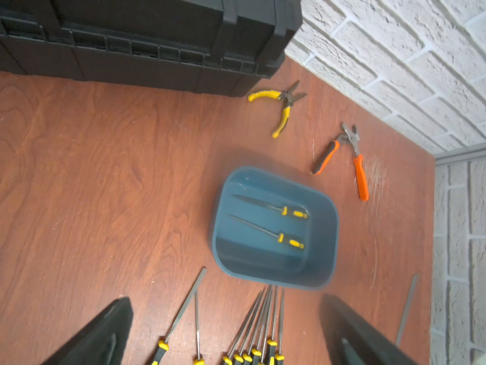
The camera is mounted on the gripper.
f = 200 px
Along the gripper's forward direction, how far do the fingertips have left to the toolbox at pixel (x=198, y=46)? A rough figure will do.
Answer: The toolbox at pixel (x=198, y=46) is 10 in ahead.
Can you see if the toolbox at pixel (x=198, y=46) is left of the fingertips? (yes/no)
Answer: Yes.
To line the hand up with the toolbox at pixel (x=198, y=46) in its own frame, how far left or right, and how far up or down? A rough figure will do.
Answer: Go 2 in to the left and 5 in up.
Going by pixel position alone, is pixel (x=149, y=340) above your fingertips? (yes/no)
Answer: No.
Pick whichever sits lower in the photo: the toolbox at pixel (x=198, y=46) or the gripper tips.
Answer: The gripper tips are lower in the photo.
